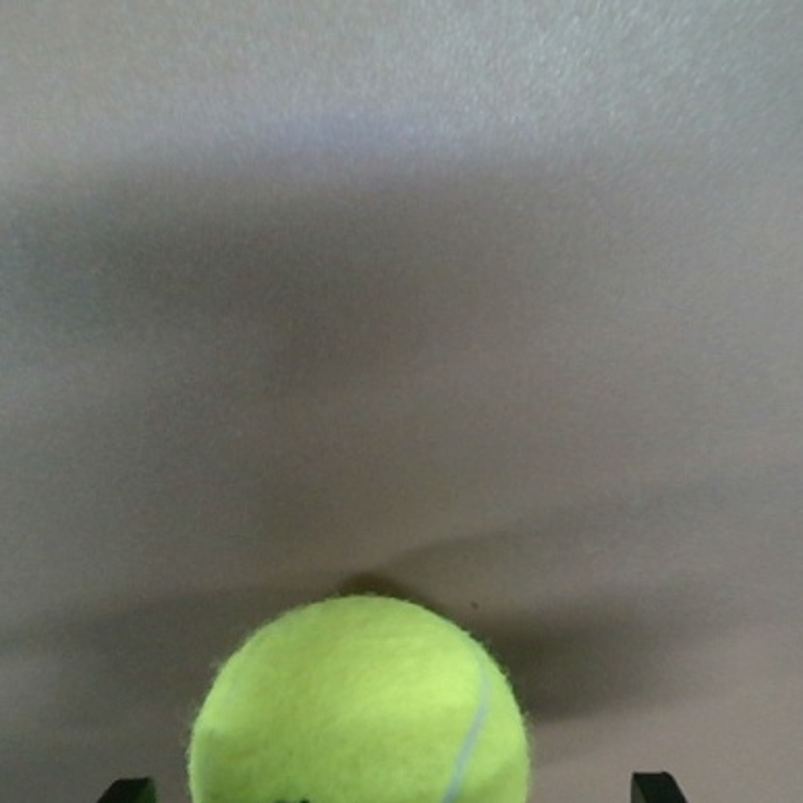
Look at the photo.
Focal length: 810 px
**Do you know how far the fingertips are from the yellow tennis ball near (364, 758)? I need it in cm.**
2.8cm.

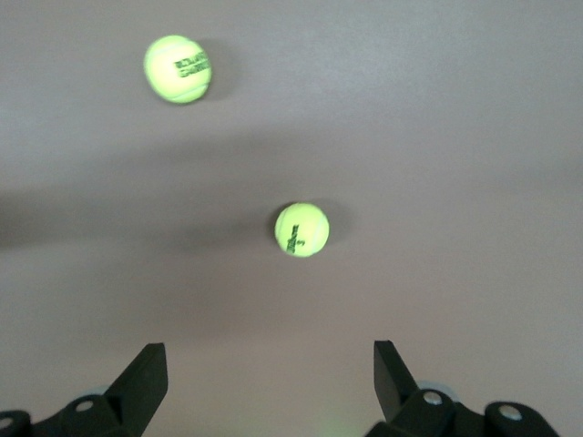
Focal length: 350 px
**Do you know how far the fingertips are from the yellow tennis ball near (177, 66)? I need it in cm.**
31.9cm.

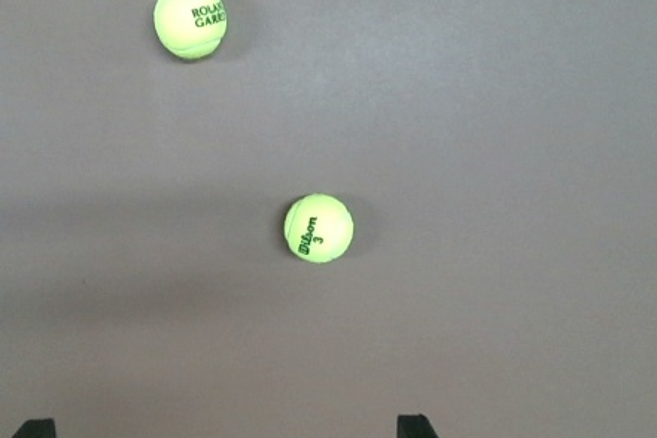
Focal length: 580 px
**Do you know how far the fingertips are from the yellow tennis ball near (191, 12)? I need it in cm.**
43.6cm.

